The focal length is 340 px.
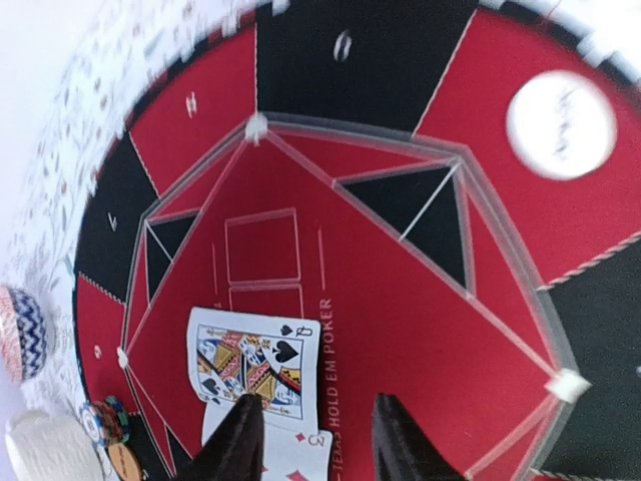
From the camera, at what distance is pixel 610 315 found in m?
0.105

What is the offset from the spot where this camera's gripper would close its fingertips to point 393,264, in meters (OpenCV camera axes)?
(0.033, -0.039, 0.055)

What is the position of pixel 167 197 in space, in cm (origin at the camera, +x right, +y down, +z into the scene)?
(-10.1, -2.6, 21.4)

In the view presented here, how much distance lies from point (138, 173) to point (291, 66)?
0.463 ft

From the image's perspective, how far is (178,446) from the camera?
200mm

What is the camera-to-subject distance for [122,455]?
8.88 inches

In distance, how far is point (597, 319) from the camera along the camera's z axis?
10.8cm

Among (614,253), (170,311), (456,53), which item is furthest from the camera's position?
(170,311)

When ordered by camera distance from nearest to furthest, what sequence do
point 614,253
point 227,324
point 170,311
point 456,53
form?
point 614,253 → point 456,53 → point 227,324 → point 170,311

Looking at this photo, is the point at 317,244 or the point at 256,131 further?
the point at 256,131

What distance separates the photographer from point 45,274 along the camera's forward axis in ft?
1.031

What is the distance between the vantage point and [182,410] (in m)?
0.198

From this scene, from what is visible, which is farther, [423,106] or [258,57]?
[258,57]

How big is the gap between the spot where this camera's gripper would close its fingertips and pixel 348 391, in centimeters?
6.5

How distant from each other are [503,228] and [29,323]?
1.319 ft

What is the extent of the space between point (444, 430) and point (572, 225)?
10.6 cm

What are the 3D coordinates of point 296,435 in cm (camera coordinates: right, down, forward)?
(-1.1, 10.4, 15.8)

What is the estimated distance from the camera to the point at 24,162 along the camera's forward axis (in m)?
0.373

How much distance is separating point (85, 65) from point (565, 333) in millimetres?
507

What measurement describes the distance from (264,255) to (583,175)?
0.159 meters

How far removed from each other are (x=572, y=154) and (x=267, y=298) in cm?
16.3

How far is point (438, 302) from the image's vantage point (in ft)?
0.456

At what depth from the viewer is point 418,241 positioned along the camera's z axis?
145 mm

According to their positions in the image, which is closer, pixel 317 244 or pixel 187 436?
pixel 317 244

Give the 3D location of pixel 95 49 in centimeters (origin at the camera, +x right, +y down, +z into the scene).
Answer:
(-26.9, -22.6, 31.1)

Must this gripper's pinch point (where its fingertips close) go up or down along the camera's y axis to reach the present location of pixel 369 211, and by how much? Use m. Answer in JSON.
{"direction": "up", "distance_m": 0.063}

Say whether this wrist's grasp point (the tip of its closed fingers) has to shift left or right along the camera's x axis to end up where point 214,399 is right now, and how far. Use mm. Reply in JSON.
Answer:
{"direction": "left", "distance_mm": 62}
